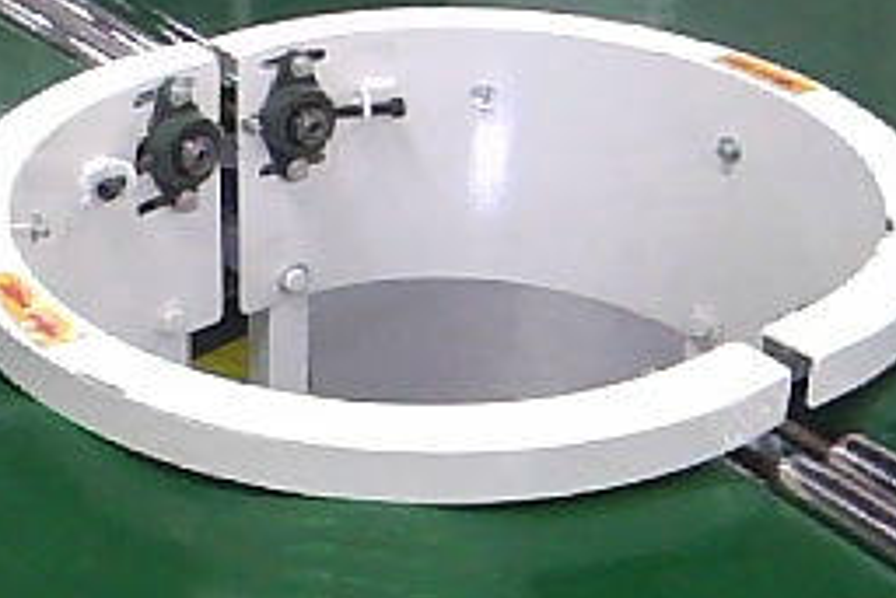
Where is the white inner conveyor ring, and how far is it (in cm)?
(362, 253), 142.7 cm
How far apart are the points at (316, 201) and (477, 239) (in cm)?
14.0
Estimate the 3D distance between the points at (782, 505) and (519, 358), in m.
1.582
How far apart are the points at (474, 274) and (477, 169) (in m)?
0.095
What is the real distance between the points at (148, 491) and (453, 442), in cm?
15.8
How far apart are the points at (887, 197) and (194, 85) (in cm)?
49.6
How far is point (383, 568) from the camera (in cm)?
81.4
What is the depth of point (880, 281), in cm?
98.8
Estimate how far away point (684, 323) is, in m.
1.350
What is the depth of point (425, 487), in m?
0.841
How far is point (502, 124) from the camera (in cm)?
138.0
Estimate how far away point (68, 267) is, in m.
1.235
